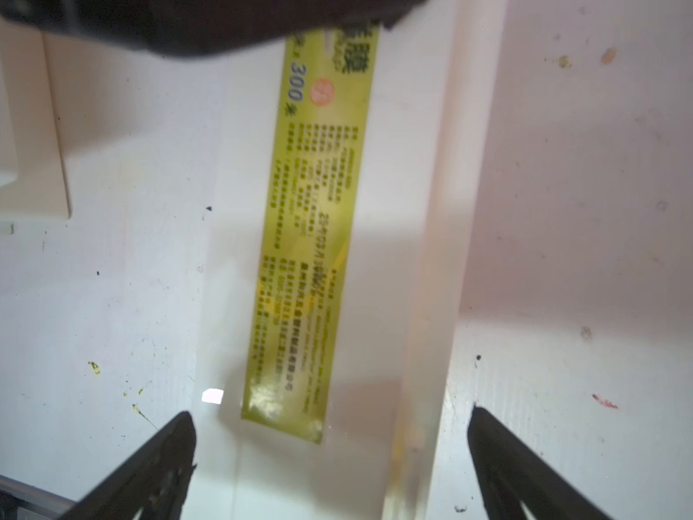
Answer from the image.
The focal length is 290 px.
The spot at pixel (580, 433) is at a depth of 17.3 cm.
The spot at pixel (672, 129) lies at roughly 16.3 cm from the camera.
Between the spot at pixel (580, 429) and the spot at pixel (39, 310), the greater distance from the camera belongs to the spot at pixel (39, 310).
Along the camera's viewing axis, the spot at pixel (266, 393) is 10.4 cm out.
Going straight from the spot at pixel (266, 393) to the spot at pixel (580, 433) covers 18.5 cm.
The spot at pixel (344, 82) sits 9.5 cm from the camera.
